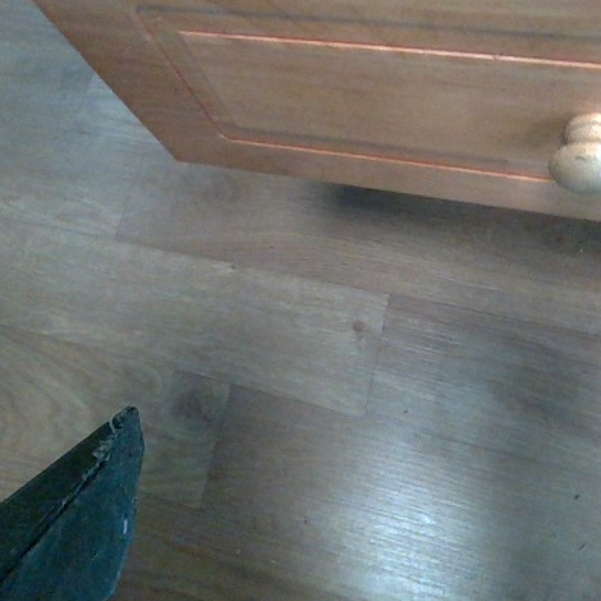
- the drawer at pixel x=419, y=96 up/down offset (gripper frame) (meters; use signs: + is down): -0.025
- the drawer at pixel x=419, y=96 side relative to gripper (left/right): right
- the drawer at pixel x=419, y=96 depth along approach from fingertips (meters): 0.124
